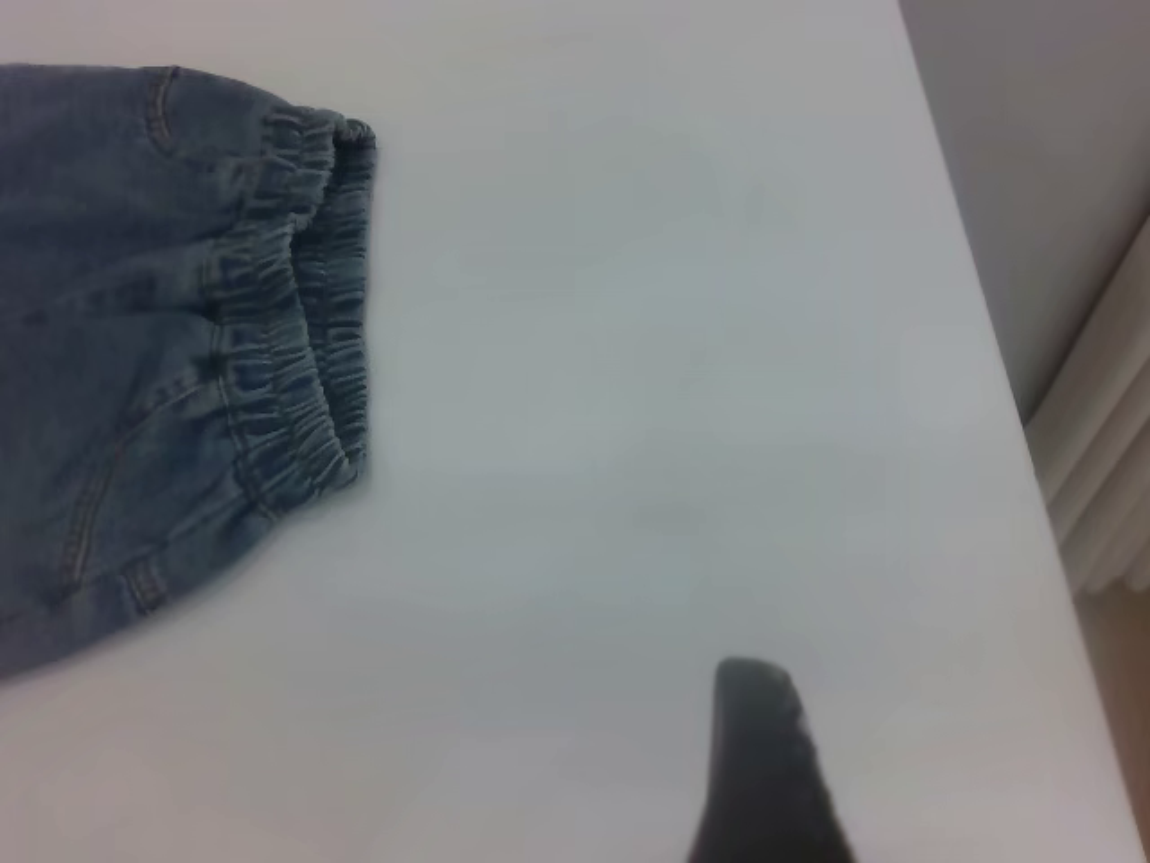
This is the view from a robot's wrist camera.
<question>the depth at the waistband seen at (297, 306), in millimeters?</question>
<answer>Around 528 millimeters.</answer>
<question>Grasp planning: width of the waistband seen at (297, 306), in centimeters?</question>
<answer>I'd estimate 6.9 centimeters.</answer>
